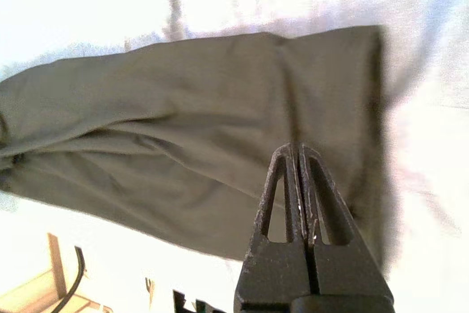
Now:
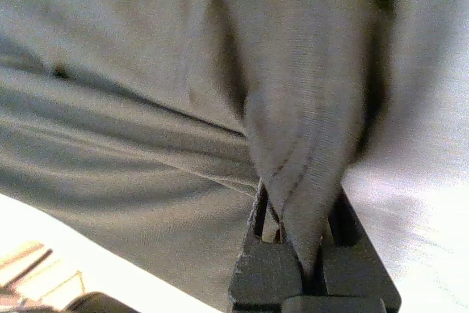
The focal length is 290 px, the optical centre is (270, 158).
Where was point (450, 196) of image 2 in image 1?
[441, 166]
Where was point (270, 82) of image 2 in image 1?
[345, 116]
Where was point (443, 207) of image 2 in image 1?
[438, 172]
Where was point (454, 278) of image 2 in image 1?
[451, 214]
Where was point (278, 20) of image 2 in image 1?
[346, 87]
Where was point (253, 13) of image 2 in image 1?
[333, 84]
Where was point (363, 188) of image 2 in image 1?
[395, 169]
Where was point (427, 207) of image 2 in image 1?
[430, 174]
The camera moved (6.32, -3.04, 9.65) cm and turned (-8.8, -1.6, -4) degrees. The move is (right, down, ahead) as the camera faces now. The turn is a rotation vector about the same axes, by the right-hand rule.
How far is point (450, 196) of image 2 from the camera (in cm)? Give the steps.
In image 1: (441, 166)
Lens distortion: small
Corrected for the turn = (441, 166) rotated by (8.8, 1.6, 4) degrees = (453, 134)
Parallax in y = 134 - 196 = -62 px
Pixels from centre = 134 - 158 = -24 px
Depth = (focal length * move down - pixels from centre * move ahead) / parallax = (290 * (-3.04) - (-24) * 9.65) / (-62) = (-881.6 - (-231.6)) / (-62) = -650 / (-62) = 10.5 cm
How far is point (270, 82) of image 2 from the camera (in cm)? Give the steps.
In image 1: (345, 116)
Lens distortion: small
Corrected for the turn = (345, 116) rotated by (8.8, 1.6, 4) degrees = (361, 75)
Parallax in x = 361 - 270 = 91 px
Pixels from centre = 361 - 270 = 91 px
Depth = (focal length * move right - pixels from centre * move ahead) / parallax = (290 * 6.32 - 91 * 9.65) / 91 = (1832.8 - 878.15) / 91 = 954.65 / 91 = 10.5 cm
